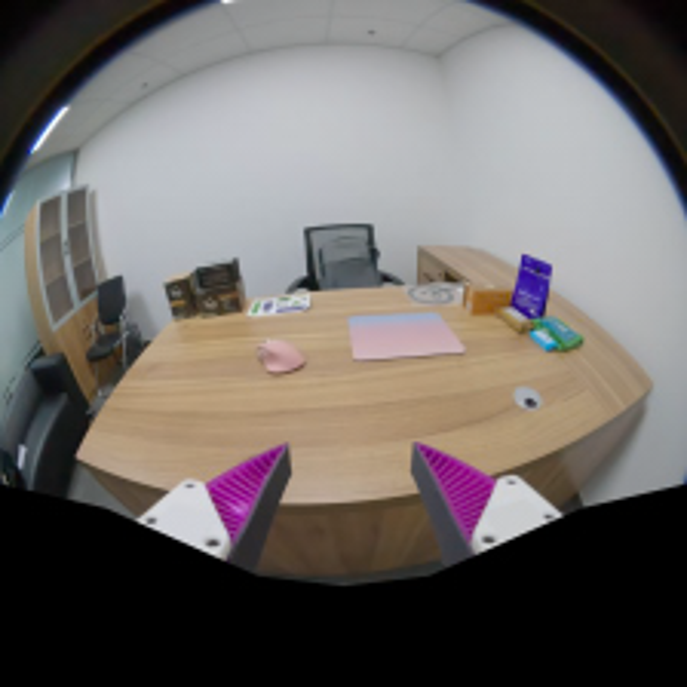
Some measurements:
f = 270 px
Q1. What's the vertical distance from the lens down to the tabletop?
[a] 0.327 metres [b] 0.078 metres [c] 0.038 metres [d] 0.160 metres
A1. [a]

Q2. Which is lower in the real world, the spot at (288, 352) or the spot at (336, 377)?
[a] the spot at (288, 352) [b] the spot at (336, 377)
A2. [b]

